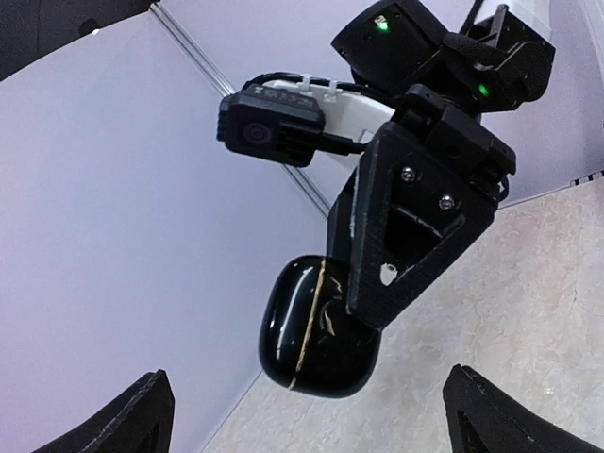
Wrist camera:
Estimate the camera's range to the point at (51, 401). Answer in a sentence.
=> Measured from the camera, the point at (51, 401) is 0.456 metres away.
how far away is the point at (25, 309) from the case near (316, 326)
Answer in a sentence.
=> Taking depth into account, the case near (316, 326) and the point at (25, 309) are 0.662 metres apart.
camera to the point at (203, 373) distance pls
Answer in a sentence.
=> The z-distance from the camera to the point at (203, 373) is 0.661 metres.
